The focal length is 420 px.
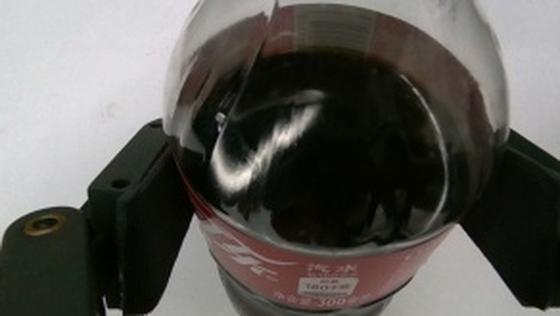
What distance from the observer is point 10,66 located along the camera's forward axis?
0.832 feet

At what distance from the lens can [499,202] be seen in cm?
9.1

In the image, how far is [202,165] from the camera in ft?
0.25

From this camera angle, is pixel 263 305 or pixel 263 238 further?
pixel 263 305

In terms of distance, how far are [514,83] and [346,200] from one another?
9.76 inches

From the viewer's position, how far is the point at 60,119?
0.773ft

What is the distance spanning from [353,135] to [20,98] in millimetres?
241

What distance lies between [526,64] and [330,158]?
0.875 feet

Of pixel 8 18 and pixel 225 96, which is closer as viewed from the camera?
pixel 225 96

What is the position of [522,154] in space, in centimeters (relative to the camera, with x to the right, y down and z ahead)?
(5.0, -0.1, 8.4)

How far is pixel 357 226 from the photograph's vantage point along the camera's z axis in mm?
71

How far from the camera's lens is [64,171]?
220 millimetres

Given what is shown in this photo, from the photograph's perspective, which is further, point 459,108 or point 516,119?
point 516,119

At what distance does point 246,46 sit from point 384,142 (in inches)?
1.10

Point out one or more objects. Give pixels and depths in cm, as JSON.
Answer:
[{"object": "red label", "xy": [307, 263], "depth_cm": 7.5}, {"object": "cola bottle", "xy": [336, 158], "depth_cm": 6.8}]

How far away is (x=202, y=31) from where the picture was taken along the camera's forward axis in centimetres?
7.6

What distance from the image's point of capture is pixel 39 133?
231mm

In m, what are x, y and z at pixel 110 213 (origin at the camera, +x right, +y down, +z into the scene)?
(-0.030, 0.010, 0.075)
